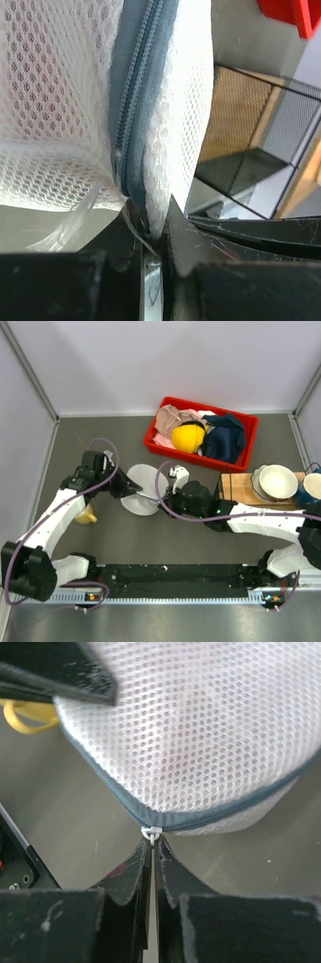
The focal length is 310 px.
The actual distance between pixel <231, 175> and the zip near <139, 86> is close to 16.0 in.
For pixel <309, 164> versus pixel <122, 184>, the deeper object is pixel <309, 164>.
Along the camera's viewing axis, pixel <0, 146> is 5.4 in out.
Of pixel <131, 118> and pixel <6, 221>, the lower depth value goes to pixel <131, 118>.
